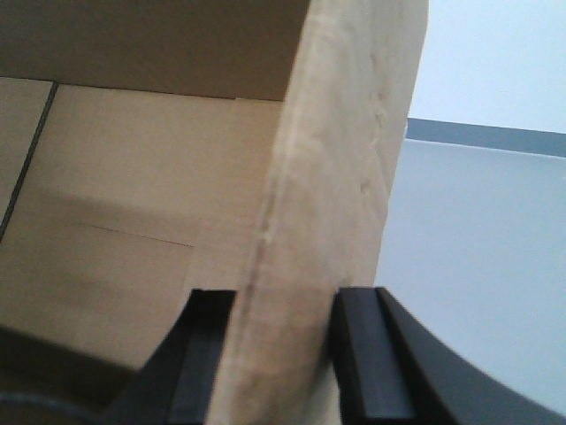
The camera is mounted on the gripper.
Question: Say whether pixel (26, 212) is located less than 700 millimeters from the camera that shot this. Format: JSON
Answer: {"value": true}

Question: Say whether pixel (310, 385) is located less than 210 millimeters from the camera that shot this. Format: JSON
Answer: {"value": true}

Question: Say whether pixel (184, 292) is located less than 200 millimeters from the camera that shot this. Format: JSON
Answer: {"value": false}

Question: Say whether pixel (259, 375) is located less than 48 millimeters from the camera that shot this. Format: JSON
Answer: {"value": false}

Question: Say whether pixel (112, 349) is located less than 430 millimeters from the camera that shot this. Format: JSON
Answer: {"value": true}

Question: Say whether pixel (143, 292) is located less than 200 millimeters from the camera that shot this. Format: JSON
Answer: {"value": false}

